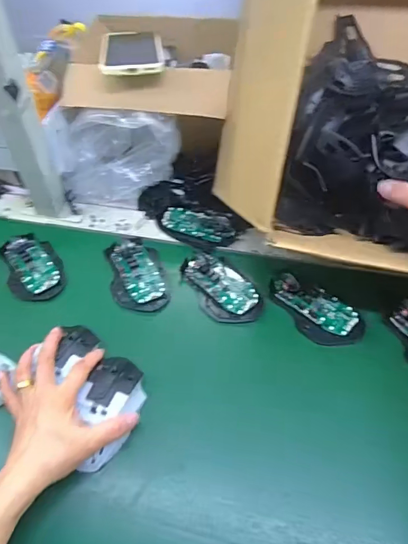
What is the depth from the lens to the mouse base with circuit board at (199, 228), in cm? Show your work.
Edges: (157, 218), (239, 236)
Real size across the view ≈ 11.8 cm
Size in the image = √((239 - 157)² + (236 - 218)²) = 84 px
Focal length ≈ 410 px
Depth = focal length · real size / size in the image = 410 · 11.8 / 84 = 57.6 cm
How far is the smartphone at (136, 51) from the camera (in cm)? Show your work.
Edges: (99, 58), (165, 58)
Real size across the view ≈ 9.2 cm
Size in the image = 165 - 99 = 66 px
Depth = focal length · real size / size in the image = 410 · 9.2 / 66 = 57.2 cm
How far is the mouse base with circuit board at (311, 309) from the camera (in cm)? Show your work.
Edges: (270, 280), (361, 337)
Real size across the view ≈ 12.8 cm
Size in the image = √((361 - 270)² + (337 - 280)²) = 107 px
Depth = focal length · real size / size in the image = 410 · 12.8 / 107 = 49.0 cm
